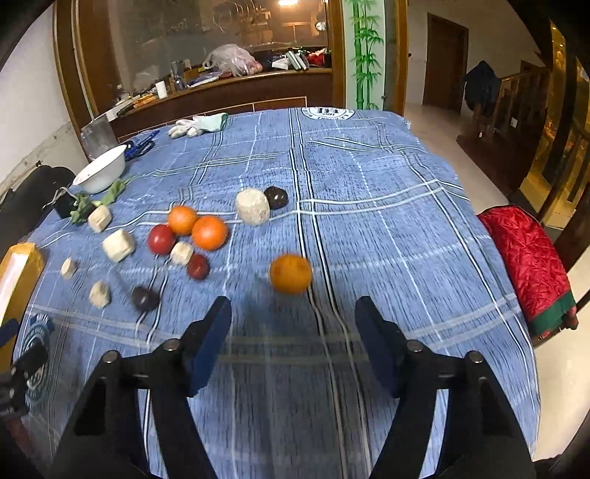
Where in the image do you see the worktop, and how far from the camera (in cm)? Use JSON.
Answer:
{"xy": [387, 206], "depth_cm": 23.1}

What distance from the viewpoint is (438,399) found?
9.4cm

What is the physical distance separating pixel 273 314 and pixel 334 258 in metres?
0.073

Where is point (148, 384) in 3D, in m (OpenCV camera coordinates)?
(-0.050, 0.050, 0.056)

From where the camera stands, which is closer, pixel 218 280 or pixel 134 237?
pixel 218 280

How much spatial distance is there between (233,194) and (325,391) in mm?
234

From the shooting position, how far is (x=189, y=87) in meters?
0.707

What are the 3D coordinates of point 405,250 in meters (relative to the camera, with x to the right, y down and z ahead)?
(0.105, 0.007, 0.191)

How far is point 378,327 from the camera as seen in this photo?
0.085 metres

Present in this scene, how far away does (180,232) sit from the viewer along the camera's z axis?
0.218m

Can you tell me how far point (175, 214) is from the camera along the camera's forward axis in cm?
21.6

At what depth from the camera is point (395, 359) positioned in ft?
0.220

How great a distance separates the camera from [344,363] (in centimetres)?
13.1

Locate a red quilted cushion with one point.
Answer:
(527,265)

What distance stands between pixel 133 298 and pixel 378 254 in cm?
22.5

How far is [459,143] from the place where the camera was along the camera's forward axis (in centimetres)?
205.6

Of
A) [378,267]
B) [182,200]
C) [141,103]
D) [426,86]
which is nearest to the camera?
[378,267]

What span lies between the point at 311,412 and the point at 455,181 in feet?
0.986

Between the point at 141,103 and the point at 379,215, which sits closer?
the point at 379,215

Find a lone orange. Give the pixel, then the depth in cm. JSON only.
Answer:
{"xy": [290, 273], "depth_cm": 16.0}
